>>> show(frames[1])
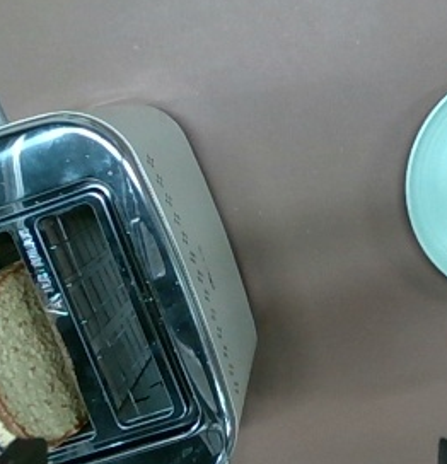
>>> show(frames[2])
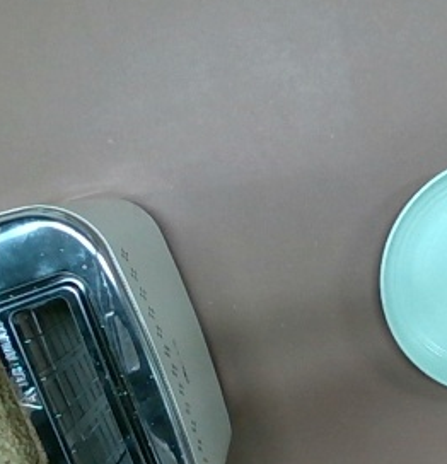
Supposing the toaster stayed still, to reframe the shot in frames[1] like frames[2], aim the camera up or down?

Up

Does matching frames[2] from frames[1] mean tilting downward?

No

